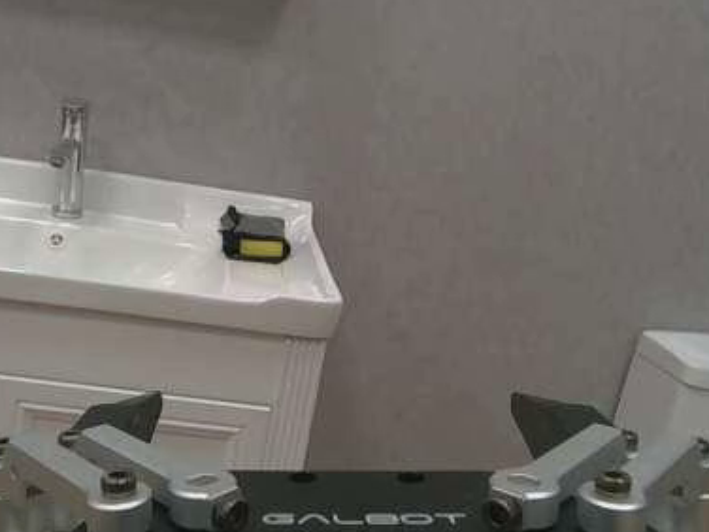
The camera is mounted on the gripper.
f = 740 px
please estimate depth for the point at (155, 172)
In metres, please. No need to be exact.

Approx. 1.20 metres

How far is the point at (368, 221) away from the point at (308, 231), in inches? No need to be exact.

Approx. 6 inches

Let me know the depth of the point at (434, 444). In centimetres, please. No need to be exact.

Approx. 142 centimetres

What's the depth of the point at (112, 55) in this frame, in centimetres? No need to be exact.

Approx. 113 centimetres

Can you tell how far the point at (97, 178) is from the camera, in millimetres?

Approx. 1159 millimetres

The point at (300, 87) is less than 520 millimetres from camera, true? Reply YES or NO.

NO

